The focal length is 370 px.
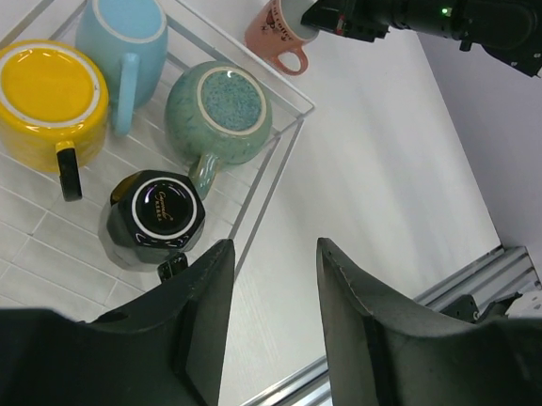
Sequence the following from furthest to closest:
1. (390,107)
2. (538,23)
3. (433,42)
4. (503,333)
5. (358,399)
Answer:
(433,42), (390,107), (538,23), (358,399), (503,333)

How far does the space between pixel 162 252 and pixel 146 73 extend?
16.8cm

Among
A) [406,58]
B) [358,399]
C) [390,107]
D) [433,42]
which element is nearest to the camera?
[358,399]

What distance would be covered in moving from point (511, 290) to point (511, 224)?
13.9 cm

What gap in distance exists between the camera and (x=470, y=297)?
2.012 ft

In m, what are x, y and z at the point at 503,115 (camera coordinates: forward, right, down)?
(0.685, 0.440, -0.166)

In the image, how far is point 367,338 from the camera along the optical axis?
6.7cm

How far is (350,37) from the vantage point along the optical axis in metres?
0.413

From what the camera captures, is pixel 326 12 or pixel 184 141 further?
pixel 326 12

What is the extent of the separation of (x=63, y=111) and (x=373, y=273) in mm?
441

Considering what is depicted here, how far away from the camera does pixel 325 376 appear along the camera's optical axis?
46.9cm

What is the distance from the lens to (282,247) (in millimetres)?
481

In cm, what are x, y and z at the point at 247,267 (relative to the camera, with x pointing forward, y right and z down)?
(45.3, -3.0, 7.9)

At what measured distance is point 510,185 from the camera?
713 millimetres

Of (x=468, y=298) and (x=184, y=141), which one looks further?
(x=468, y=298)

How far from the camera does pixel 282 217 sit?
49.1 centimetres

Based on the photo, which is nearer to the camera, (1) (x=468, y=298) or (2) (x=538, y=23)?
(2) (x=538, y=23)

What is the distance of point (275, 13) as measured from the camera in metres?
0.436

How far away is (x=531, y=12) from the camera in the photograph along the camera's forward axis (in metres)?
0.285

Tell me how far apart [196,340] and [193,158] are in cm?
28.9

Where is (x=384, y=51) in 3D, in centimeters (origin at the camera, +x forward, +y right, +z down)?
(66.7, 20.7, -27.8)

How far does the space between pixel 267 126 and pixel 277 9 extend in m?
0.167

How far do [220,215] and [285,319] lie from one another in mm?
153
